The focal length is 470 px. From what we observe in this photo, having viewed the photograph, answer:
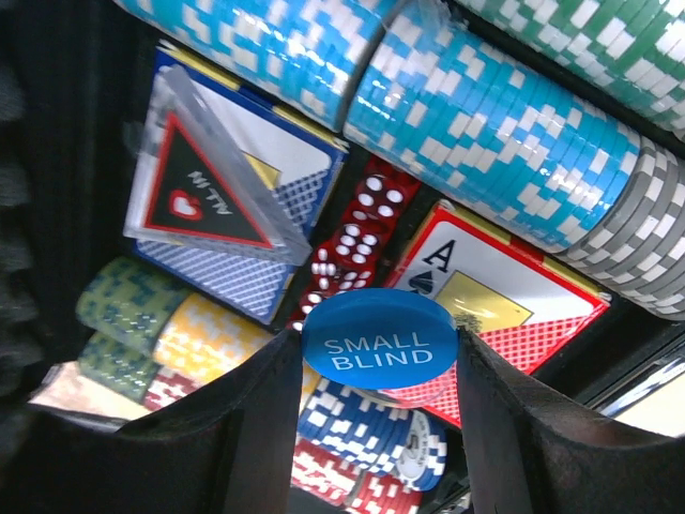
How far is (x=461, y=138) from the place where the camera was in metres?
0.110

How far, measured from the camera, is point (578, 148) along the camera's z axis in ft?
0.349

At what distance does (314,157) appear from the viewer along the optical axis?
14.9 cm

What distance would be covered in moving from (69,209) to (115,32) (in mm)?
71

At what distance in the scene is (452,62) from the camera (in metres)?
0.107

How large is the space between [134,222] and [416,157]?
0.112 m

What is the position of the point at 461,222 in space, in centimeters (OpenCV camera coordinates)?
(3.8, -1.1, 14.4)

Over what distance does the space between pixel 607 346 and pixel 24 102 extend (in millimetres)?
202

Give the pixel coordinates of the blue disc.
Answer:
[379,337]

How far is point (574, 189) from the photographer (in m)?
0.108

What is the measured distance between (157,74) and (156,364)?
0.137 m

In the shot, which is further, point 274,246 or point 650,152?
point 274,246

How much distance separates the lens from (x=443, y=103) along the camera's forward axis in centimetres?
10.8

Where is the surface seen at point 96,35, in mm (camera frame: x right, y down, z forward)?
(-68, -61, 136)

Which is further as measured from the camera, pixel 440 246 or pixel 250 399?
pixel 440 246

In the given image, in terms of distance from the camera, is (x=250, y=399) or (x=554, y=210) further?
(x=554, y=210)

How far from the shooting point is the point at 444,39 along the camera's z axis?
108 mm

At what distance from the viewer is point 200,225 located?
0.167m
